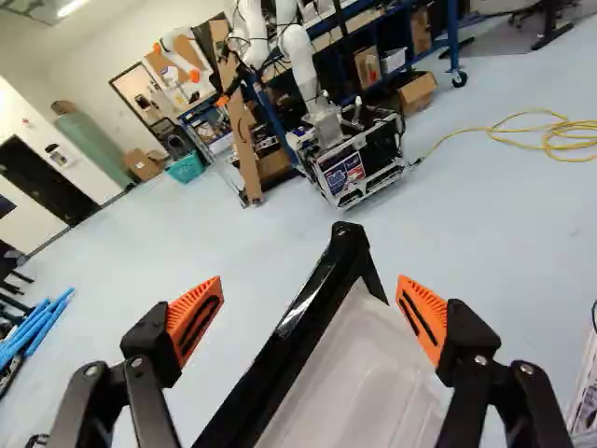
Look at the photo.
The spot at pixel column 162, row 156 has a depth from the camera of 5.71 meters.
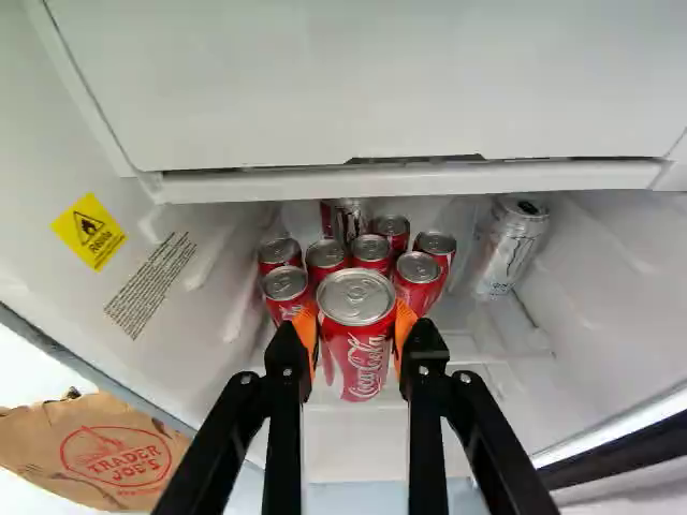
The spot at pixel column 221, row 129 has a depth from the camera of 0.13 meters.
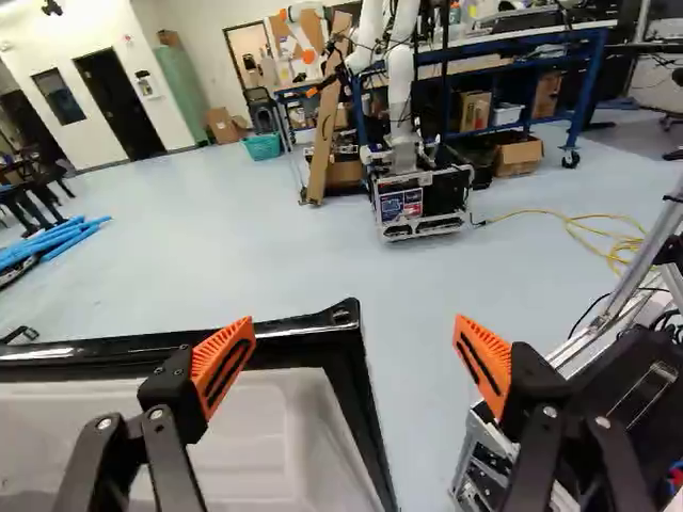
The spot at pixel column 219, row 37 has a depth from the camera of 5.14 meters.
